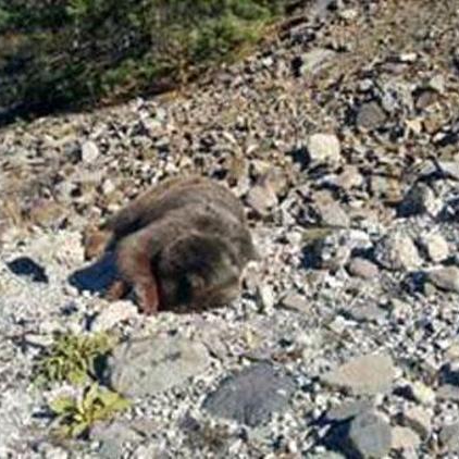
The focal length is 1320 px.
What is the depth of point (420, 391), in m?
5.129
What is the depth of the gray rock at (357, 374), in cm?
532.0
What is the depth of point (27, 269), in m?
6.863
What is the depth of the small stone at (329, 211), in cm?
712.7
